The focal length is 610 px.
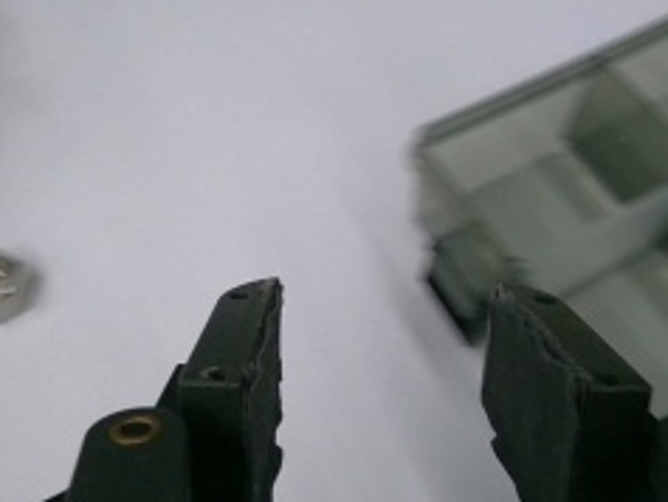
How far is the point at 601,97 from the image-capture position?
0.192 m

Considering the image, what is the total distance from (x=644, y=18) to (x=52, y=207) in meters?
0.237

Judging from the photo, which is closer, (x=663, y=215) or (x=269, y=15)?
(x=663, y=215)

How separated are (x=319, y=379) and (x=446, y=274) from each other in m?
0.049

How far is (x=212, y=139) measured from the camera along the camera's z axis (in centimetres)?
23.5

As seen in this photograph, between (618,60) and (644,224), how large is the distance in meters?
0.053

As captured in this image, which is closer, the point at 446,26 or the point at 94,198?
the point at 94,198

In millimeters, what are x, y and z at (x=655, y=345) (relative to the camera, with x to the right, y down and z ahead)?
(96, 28, 183)

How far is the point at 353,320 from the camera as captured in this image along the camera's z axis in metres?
0.193

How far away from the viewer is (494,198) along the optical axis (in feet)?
0.682

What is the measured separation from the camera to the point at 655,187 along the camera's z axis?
0.617 ft

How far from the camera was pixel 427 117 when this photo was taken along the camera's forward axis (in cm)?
23.0

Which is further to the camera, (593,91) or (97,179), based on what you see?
(97,179)

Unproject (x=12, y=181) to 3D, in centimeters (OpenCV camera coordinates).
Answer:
(-12.3, -2.6, 23.3)

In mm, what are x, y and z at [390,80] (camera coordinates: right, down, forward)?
(22, -66, 241)

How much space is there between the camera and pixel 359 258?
0.668 feet

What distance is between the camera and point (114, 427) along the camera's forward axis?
0.067 metres

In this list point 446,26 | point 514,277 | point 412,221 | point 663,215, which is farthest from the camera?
point 446,26

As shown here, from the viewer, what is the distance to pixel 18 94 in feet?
0.840

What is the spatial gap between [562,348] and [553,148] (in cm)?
15.0

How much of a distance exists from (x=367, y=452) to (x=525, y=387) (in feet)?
0.322

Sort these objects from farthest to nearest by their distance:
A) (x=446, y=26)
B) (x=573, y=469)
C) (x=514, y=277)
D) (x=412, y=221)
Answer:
(x=446, y=26) → (x=412, y=221) → (x=514, y=277) → (x=573, y=469)

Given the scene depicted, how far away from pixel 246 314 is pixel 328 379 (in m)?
0.101
